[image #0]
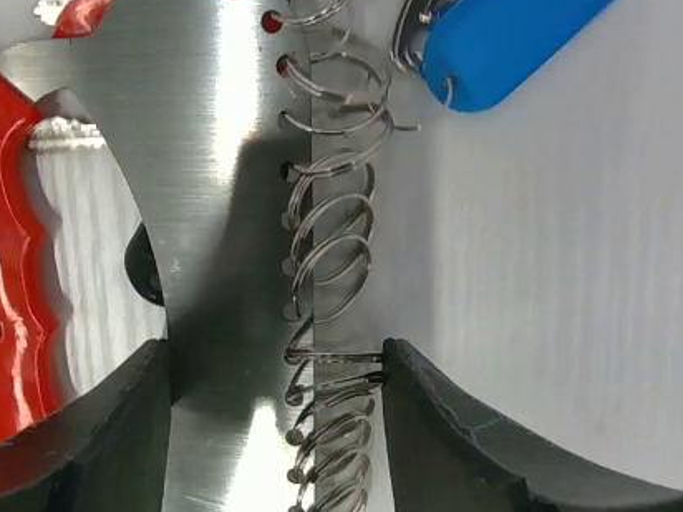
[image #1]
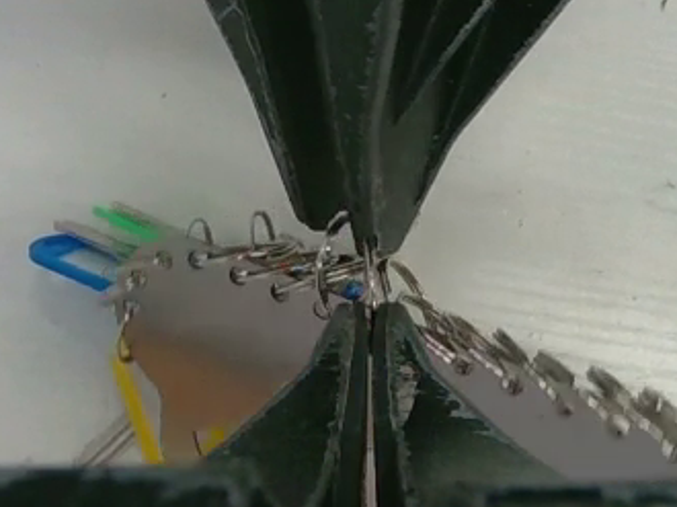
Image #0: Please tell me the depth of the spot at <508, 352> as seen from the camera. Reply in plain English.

The distance from the camera to the spot at <508, 352> is 15.8 centimeters.

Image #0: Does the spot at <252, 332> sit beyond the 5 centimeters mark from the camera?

Yes.

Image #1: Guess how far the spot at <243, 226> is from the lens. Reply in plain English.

The image puts the spot at <243, 226> at a depth of 23.8 centimeters.

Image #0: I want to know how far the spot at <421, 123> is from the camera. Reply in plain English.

Seen from the camera, the spot at <421, 123> lies at a depth of 14.3 centimeters.

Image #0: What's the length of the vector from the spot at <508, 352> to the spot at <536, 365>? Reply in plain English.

Between the spot at <508, 352> and the spot at <536, 365>, the distance is 0.8 centimeters.

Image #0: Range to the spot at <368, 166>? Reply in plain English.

From where the picture was taken, the spot at <368, 166> is about 14.3 centimeters away.

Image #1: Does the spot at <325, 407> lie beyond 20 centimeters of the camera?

No.

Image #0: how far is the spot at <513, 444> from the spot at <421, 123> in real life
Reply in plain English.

The distance of the spot at <421, 123> from the spot at <513, 444> is about 7.8 centimeters.

